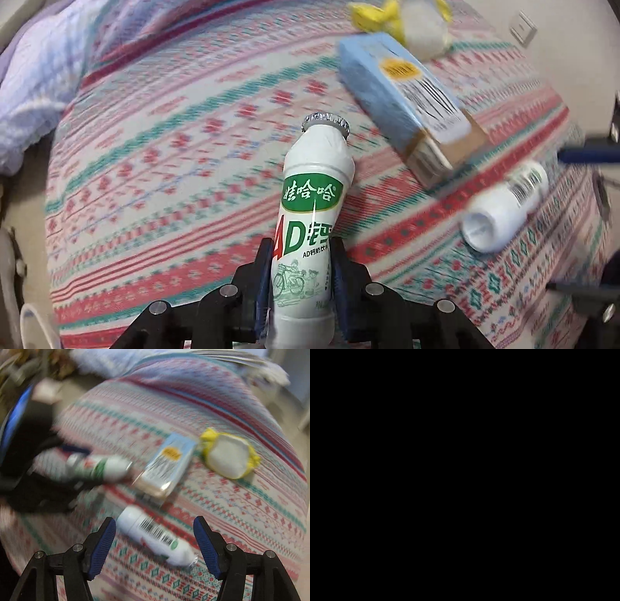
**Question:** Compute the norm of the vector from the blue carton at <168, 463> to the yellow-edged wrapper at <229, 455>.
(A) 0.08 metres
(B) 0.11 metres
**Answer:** B

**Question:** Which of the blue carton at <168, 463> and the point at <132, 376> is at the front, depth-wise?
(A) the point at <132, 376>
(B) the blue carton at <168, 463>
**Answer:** B

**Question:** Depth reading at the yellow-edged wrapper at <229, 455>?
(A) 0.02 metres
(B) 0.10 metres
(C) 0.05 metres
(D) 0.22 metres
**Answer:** D

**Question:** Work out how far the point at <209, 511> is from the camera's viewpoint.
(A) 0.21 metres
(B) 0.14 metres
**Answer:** A

